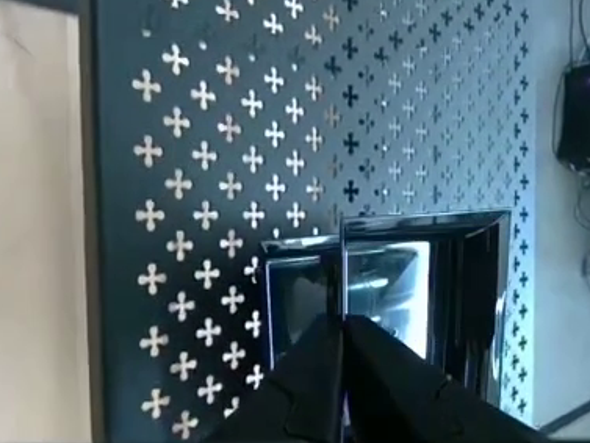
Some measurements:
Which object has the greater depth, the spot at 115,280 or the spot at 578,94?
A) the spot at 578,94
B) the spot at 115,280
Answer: A)
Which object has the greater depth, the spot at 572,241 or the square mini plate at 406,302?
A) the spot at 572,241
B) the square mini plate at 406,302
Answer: A)
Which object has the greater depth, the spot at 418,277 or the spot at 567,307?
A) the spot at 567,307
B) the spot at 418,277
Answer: A)
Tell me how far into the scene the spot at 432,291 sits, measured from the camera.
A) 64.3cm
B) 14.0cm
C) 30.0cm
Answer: B)
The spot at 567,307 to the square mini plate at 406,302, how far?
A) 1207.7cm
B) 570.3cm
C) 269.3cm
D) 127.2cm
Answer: C)
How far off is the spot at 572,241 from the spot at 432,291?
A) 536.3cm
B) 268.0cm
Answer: B)
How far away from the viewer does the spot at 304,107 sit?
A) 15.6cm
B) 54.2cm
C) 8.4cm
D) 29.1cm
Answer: A)
